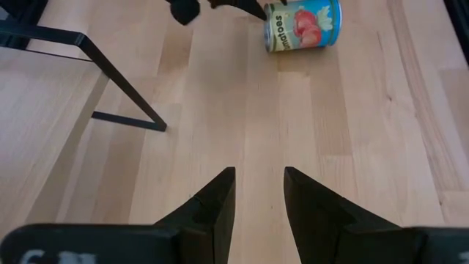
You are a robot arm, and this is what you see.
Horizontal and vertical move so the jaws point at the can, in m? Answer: 0.080 right and 0.088 up
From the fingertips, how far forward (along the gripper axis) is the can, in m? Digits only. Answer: 0.255
